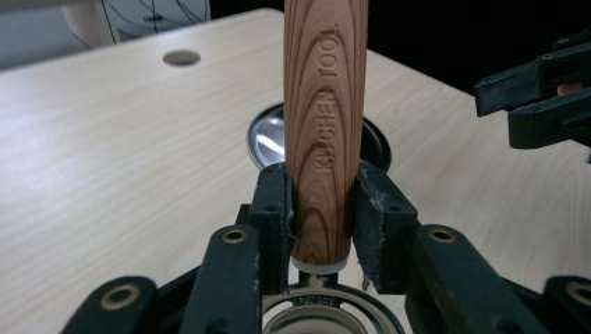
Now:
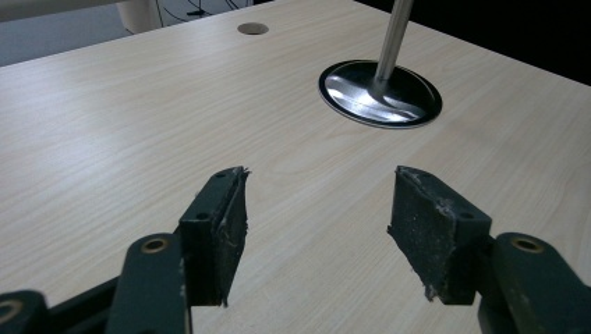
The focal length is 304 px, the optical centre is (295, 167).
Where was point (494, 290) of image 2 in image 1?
on the gripper
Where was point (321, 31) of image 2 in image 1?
[261, 61]
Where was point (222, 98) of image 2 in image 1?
[121, 158]
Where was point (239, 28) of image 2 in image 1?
[164, 58]
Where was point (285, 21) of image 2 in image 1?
[221, 49]
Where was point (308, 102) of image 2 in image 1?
[231, 161]
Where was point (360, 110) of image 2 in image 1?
hidden
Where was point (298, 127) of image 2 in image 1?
[213, 199]
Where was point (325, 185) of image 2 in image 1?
hidden
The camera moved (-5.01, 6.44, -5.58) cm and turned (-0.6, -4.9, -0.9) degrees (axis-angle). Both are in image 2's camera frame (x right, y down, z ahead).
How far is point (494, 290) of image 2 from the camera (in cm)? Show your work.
Match in image 1: it moves with the camera, so can't triangulate
Depth ~ 6.3 cm
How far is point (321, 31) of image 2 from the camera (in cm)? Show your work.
Match in image 1: (261, 61)
Lens distortion: small
Corrected for the turn = (261, 61) rotated by (0.6, 4.9, 0.9) degrees = (289, 58)
Disparity in x = 289 - 321 = -32 px
Pixels from centre = 289 - 295 = -6 px
Depth = (focal length * move right - pixels from centre * move ahead) / disparity = (304 * (-5.01) - (-6) * (-5.58)) / (-32) = (-1523.04 - 33.48) / (-32) = -1556.52 / (-32) = 48.6 cm
